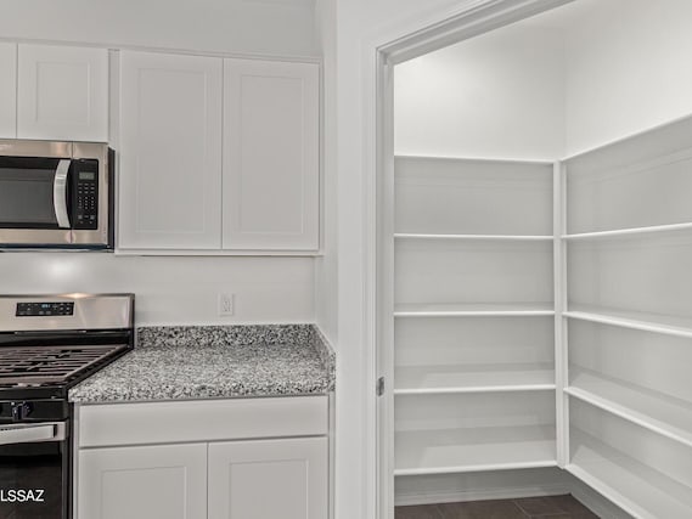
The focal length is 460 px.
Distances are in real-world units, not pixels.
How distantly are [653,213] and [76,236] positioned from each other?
2.53 meters

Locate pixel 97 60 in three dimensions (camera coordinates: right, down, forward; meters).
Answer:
(-1.02, -0.82, 1.87)

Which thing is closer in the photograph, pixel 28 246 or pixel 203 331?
pixel 28 246

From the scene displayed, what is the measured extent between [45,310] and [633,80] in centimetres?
301

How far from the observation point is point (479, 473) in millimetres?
2630

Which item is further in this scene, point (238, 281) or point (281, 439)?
point (238, 281)

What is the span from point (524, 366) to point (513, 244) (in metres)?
0.69

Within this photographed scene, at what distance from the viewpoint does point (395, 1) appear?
1509mm

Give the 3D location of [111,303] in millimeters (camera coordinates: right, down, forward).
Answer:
(-1096, 204, 2116)

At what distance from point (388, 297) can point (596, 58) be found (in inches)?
76.8

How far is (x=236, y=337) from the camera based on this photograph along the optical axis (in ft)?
7.49

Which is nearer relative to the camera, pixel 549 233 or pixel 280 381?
pixel 280 381

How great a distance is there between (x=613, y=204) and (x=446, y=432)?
58.4 inches

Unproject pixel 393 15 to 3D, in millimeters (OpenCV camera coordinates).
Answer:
(154, -800, 1518)

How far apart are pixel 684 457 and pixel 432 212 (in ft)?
5.16

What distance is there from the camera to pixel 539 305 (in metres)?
2.68

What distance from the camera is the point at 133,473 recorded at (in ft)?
5.00

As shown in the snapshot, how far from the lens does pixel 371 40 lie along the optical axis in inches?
62.1

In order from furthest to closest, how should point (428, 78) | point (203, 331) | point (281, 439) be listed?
1. point (428, 78)
2. point (203, 331)
3. point (281, 439)

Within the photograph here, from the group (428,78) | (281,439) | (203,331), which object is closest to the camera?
(281,439)

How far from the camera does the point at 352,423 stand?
5.26ft

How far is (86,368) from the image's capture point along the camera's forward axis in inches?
64.4

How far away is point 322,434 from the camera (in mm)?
1664
